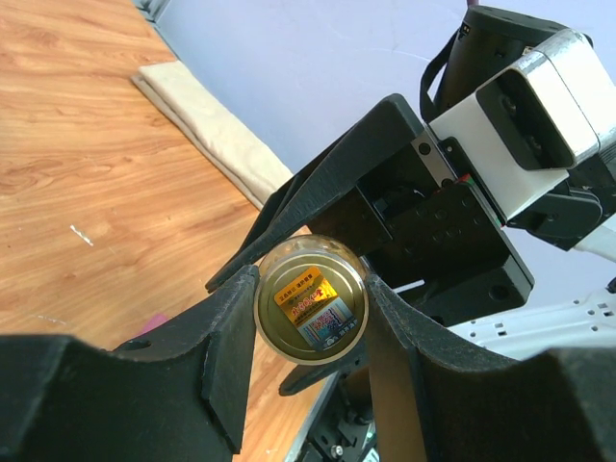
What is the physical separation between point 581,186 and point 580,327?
0.212m

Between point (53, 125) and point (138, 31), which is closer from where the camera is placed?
point (53, 125)

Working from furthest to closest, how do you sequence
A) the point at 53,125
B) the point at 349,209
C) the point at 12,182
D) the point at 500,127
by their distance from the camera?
1. the point at 53,125
2. the point at 12,182
3. the point at 349,209
4. the point at 500,127

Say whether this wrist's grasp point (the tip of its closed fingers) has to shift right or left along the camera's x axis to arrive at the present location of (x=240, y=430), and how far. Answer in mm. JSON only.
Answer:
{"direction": "left", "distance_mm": 22}

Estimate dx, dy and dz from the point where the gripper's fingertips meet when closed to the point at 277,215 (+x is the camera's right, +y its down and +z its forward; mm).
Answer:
(-18, -28, 43)

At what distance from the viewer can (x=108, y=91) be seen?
49.6 cm

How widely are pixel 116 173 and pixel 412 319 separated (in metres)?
0.425

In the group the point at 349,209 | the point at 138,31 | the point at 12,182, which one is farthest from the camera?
the point at 138,31

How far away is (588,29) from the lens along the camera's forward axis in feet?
1.775

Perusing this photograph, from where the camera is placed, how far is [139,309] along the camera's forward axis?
35.3cm

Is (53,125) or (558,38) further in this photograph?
(53,125)

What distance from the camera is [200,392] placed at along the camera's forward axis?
0.239 feet

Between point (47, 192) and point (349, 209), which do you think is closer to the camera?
point (349, 209)

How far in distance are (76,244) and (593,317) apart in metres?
0.510

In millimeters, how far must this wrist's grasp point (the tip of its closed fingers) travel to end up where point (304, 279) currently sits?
22

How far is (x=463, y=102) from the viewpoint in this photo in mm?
165

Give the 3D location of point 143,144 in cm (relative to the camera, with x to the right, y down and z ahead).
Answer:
(-22.2, -11.7, 48.9)

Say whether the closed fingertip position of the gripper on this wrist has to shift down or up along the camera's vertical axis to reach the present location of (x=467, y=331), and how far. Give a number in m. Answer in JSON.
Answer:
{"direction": "down", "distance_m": 0.088}

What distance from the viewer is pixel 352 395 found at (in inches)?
18.19

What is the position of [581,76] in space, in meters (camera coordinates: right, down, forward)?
(0.087, -0.052, 0.121)

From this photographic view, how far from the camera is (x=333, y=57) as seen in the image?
2.232 ft

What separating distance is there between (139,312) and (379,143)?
11.50 inches

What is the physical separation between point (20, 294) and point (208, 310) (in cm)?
27.6

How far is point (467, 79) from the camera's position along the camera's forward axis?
0.688 ft

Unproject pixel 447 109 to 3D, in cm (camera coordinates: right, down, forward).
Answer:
(8.0, -7.5, 22.4)

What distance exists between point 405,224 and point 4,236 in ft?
1.047

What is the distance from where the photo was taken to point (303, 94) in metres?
0.720
